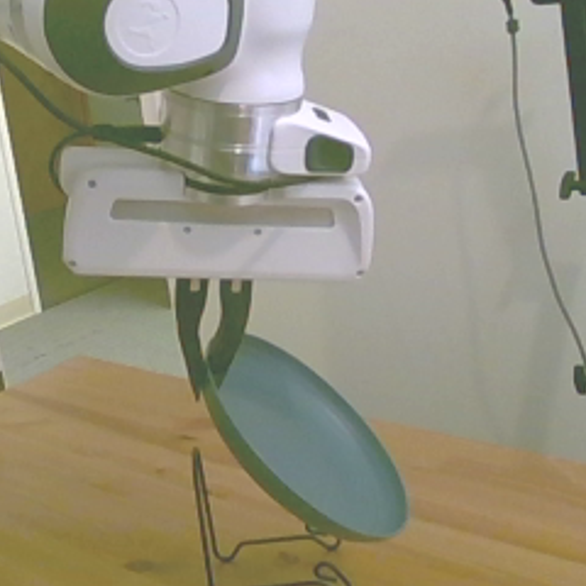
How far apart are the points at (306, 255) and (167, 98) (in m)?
0.136
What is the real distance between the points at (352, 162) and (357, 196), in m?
0.027
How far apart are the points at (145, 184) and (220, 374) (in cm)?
15.2
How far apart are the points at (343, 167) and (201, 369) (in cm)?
17.5
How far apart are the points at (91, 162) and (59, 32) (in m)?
0.121
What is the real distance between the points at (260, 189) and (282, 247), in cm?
4.7
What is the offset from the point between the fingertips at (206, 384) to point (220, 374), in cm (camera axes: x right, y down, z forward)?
1.0, -0.9, -1.5
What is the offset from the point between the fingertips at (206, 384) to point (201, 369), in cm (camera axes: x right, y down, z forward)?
-0.3, -1.3, -1.8
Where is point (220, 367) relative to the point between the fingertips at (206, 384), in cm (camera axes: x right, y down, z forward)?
1.0, -1.4, -1.8
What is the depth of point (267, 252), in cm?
62.0
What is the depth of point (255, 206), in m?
0.609
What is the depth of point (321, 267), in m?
0.628
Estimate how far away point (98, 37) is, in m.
0.478
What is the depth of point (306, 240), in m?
0.619
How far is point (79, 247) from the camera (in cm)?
60.7
